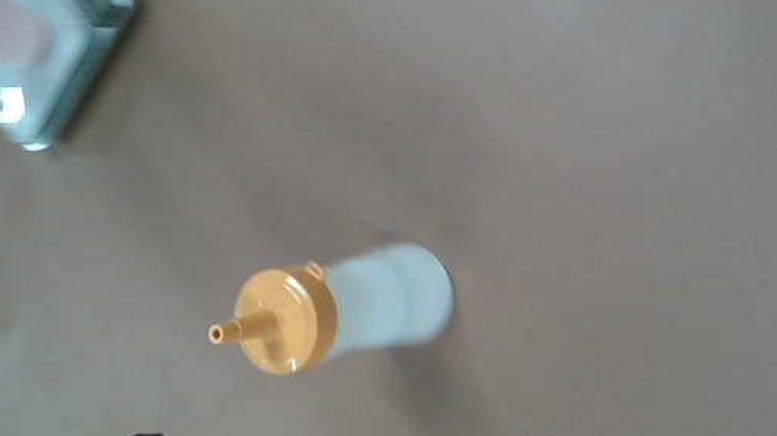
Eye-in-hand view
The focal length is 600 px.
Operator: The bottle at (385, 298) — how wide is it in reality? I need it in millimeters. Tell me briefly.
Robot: roughly 48 mm
